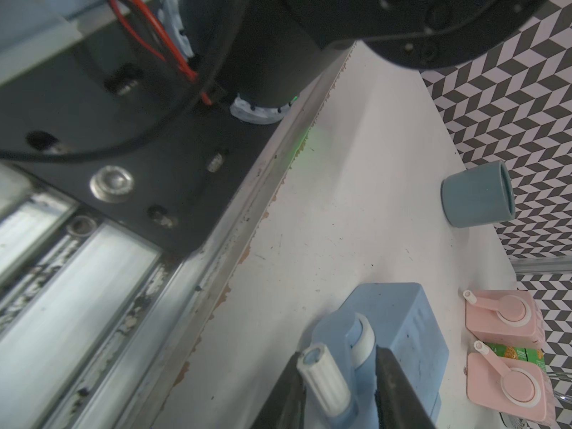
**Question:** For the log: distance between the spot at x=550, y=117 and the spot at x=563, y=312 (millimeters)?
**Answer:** 459mm.

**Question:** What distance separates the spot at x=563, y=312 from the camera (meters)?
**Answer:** 0.481m.

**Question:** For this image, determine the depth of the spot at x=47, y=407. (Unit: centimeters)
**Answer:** 8.5cm.

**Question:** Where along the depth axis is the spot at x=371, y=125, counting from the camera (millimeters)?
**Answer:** 235mm.

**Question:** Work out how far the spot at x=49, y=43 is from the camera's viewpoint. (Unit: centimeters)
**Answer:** 9.3cm.

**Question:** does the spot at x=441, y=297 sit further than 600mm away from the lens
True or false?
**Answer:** False.

